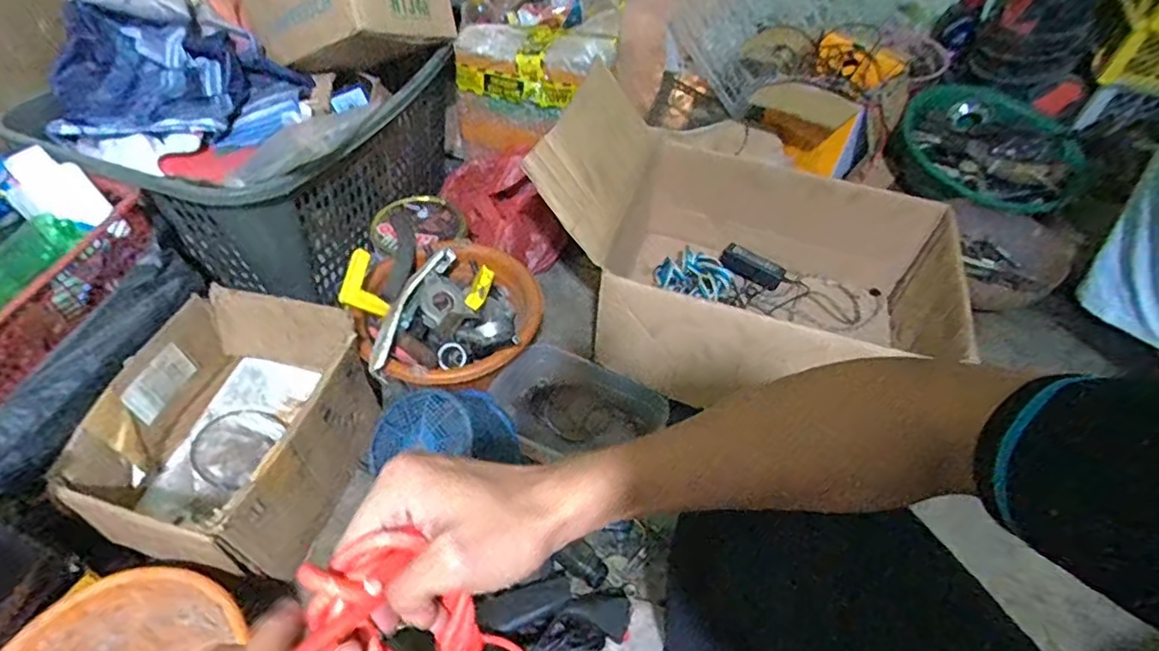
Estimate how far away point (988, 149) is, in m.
1.212
